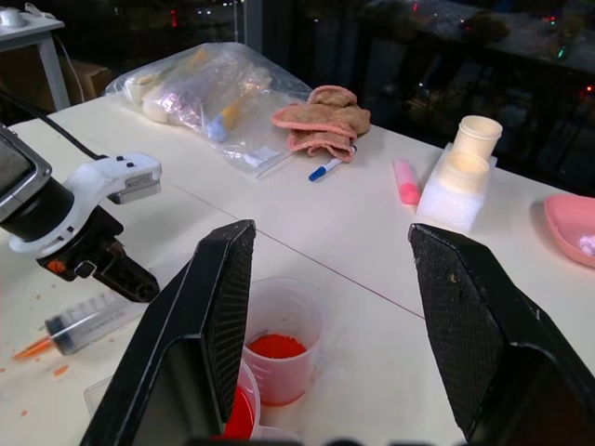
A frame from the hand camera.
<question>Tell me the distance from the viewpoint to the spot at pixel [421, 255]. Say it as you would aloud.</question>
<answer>Ten centimetres.</answer>
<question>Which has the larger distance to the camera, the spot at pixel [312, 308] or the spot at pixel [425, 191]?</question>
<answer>The spot at pixel [425, 191].</answer>
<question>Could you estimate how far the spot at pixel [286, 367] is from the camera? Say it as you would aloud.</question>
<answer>Twenty-eight centimetres.</answer>
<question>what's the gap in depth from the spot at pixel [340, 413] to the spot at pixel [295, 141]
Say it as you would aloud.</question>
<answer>Thirty-one centimetres.</answer>
